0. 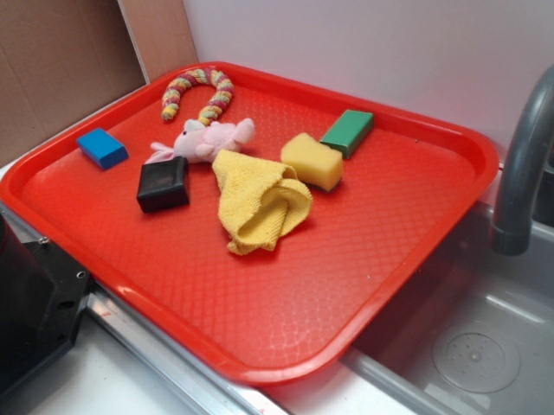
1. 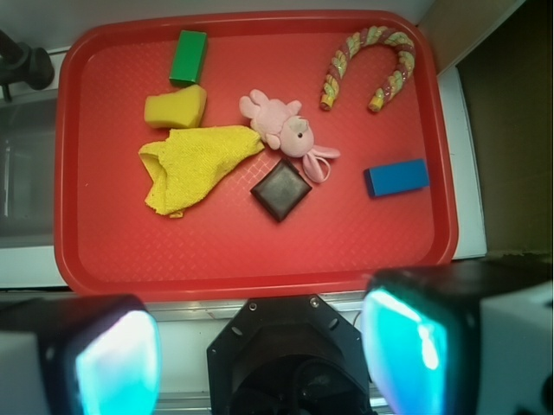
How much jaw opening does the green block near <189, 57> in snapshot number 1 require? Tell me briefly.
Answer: Probably around 3.0 cm.
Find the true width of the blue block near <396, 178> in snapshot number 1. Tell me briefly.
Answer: Just about 3.0 cm.
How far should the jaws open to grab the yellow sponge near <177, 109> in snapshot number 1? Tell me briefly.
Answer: The yellow sponge near <177, 109> in snapshot number 1: about 3.5 cm.
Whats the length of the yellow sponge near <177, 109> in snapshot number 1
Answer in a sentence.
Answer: I'd put the yellow sponge near <177, 109> in snapshot number 1 at 5.7 cm.
